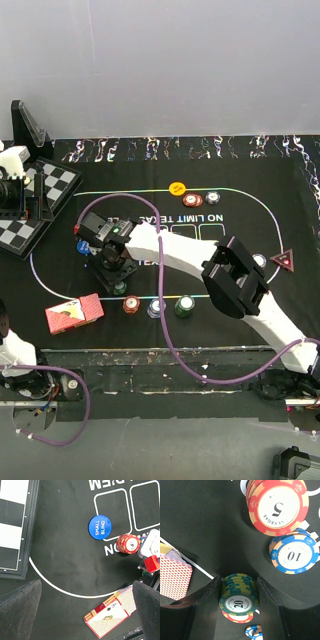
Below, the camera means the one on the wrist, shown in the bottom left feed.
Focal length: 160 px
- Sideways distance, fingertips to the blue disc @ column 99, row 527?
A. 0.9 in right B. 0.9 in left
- A
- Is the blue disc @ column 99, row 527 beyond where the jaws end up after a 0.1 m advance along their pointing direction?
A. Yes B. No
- A
